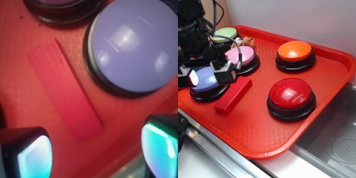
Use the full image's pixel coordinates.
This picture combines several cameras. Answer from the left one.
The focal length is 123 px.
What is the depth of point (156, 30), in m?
0.082
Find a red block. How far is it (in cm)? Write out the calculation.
Location: (64, 89)
Edge pixels: (40, 45), (90, 136)
Apparent span = sqrt((90 - 40)^2 + (136 - 45)^2) = 104 px
Real span: about 9.1 cm
Distance = focal length * real span / apparent span = 123 * 9.1 / 104 = 10.8 cm
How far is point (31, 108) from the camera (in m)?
0.120
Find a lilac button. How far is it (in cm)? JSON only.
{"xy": [138, 44], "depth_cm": 8.3}
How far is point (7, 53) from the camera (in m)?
0.118
